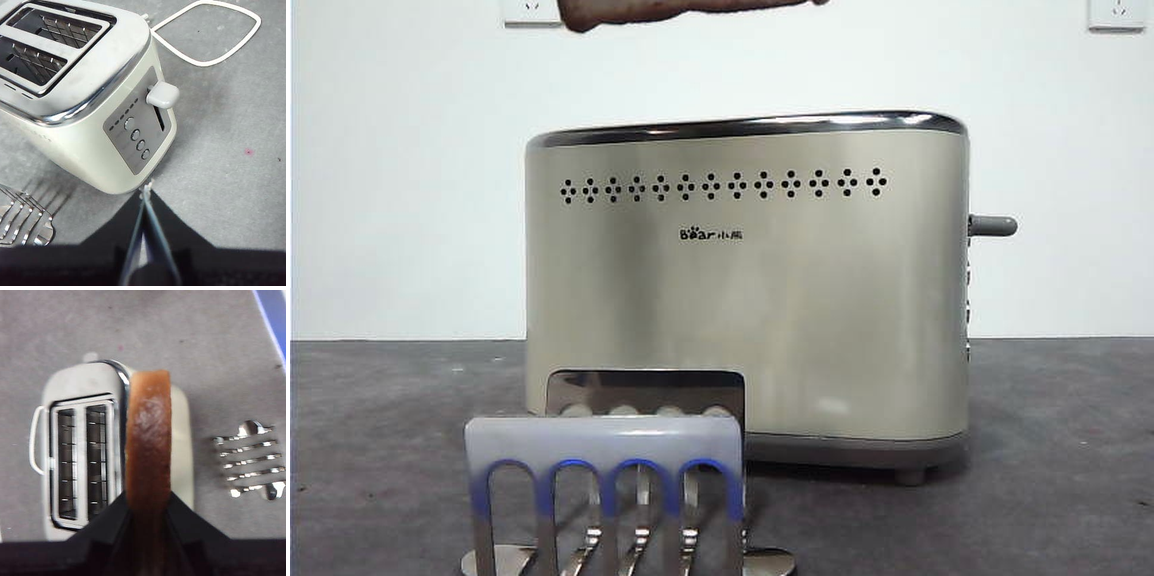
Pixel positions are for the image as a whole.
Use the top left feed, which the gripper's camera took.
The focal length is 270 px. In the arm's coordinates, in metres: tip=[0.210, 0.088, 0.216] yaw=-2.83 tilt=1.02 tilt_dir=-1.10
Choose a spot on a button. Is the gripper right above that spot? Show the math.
Button: pixel (129, 124)
Where the gripper would land: (193, 273)
Error right in the image: about -0.039 m
Error up in the image: about 0.117 m
Image right, in the arm's axes = (cos(yaw), sin(yaw)) = (cos(-2.83), sin(-2.83)) = (-0.952, -0.307)
Image up, in the arm's axes = (-sin(yaw), cos(yaw)) = (0.307, -0.952)
Move = error right * image right + error up * image up = -0.039 * (-0.952, -0.307) + 0.117 * (0.307, -0.952) = (0.073, -0.099) m
Target = tip + move = (0.210, 0.088) + (0.073, -0.099) = (0.283, -0.011) m
Length of the move = sqrt(0.073^2 + (-0.099)^2) = 0.123 m
Lined up (within 0.02 m)? 0.123 >= 0.02, so no
